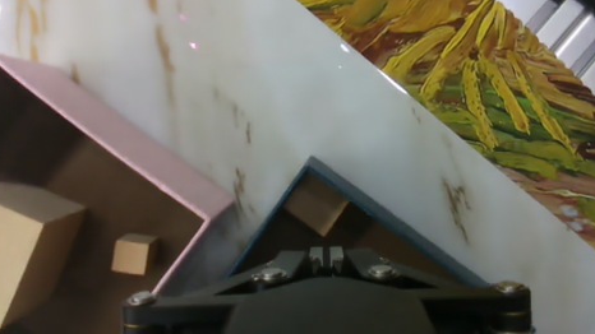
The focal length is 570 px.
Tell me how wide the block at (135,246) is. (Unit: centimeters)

About 2.4 centimeters across.

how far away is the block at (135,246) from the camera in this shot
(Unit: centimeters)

The block at (135,246) sits about 34.3 centimeters away.

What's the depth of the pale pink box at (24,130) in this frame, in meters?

Around 0.364 meters.

